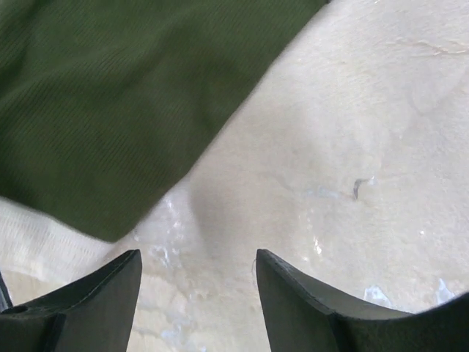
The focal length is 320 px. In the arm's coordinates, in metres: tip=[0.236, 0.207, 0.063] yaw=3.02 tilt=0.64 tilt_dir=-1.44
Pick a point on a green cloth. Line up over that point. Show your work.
Green cloth: pixel (99, 88)
Spot straight below the gripper: (213, 226)
Offset right in the image ≈ -0.060 m
Offset up in the image ≈ 0.082 m
Image right, in the arm's axes = (cos(yaw), sin(yaw)) = (cos(3.02), sin(3.02)) = (-0.993, 0.121)
Image up, in the arm's axes = (-sin(yaw), cos(yaw)) = (-0.121, -0.993)
Move = offset right · image right + offset up · image up = -0.060 · (-0.993, 0.121) + 0.082 · (-0.121, -0.993) = (0.050, -0.089) m
New position = tip + move = (0.236, 0.207) + (0.050, -0.089) = (0.286, 0.118) m
Length of the move = √(0.050² + (-0.089)²) = 0.102 m
Lined up to begin with (within 0.02 m)? 0.102 ≥ 0.02, so no
